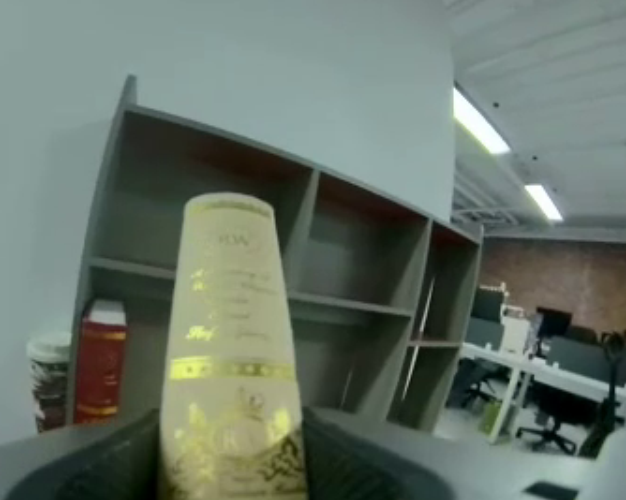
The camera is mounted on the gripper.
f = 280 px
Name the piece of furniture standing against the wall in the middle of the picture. A grey shelving unit
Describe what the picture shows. A gripper holds a cream-coloured object with gold decoration in front of a grey shelving unit, with office desks and chairs in the background on the right.
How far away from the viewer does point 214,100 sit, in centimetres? 49.3
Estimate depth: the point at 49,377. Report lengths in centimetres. 27.7
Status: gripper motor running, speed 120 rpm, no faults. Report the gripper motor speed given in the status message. 120 rpm
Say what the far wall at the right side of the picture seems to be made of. It seems to be made of brick.
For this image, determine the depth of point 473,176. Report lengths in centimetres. 375.8
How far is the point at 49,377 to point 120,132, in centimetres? 38.7
